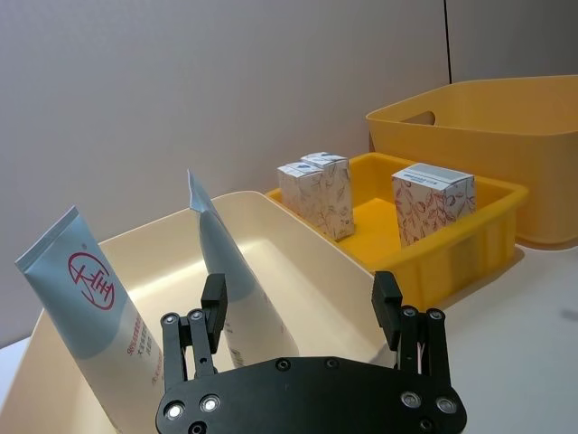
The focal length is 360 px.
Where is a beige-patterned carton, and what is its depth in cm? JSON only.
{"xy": [434, 196], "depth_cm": 28.7}
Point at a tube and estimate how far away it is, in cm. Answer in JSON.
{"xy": [117, 354], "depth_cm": 20.0}
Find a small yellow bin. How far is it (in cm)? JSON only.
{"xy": [432, 268], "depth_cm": 28.9}
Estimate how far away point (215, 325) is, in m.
0.157
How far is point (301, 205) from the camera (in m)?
0.399
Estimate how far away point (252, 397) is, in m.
0.113
